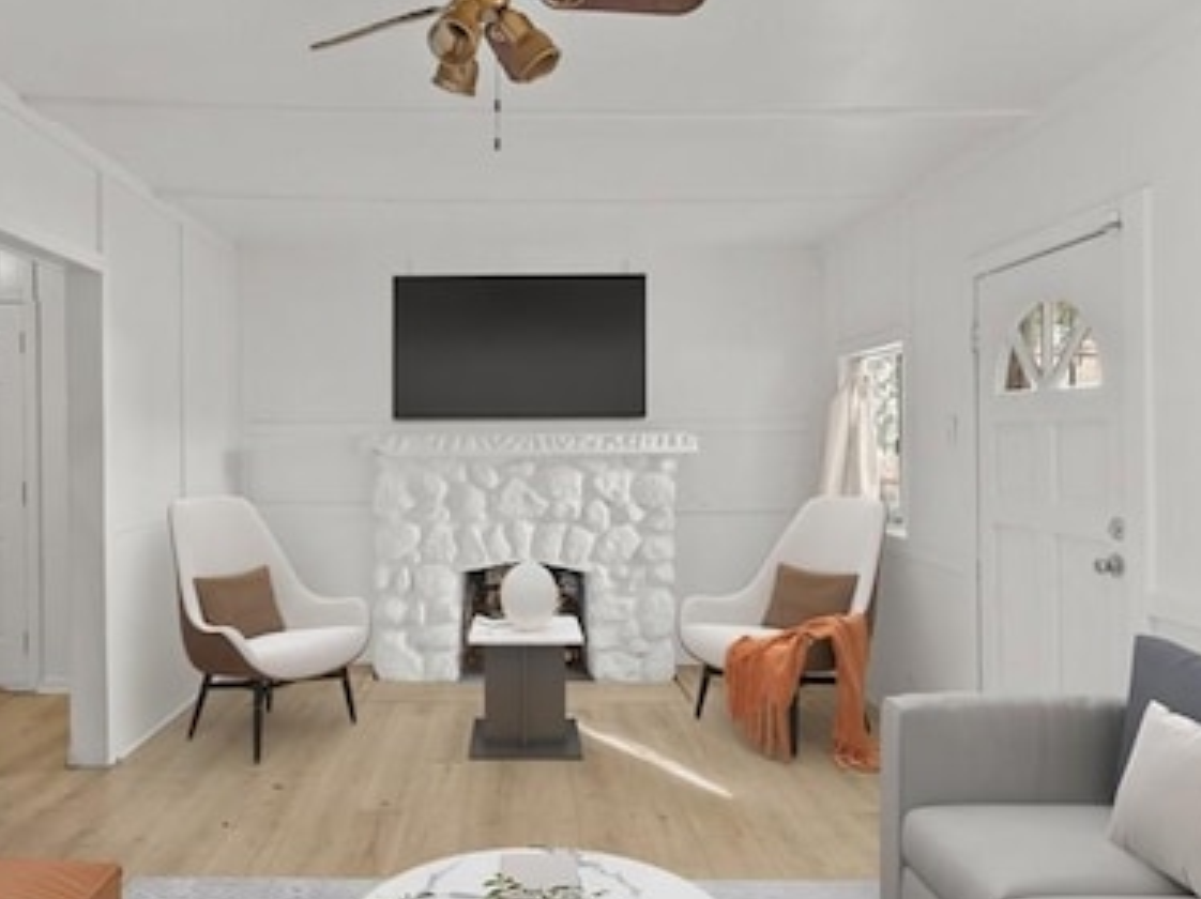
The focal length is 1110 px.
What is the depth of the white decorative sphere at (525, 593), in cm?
485.2
